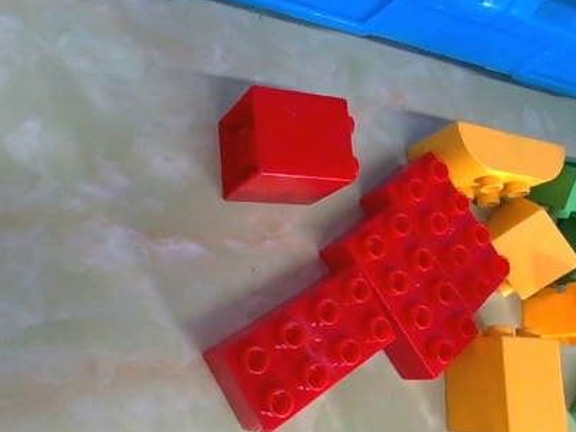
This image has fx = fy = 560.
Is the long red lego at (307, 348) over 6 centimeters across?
no
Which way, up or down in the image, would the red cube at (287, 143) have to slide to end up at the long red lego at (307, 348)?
down
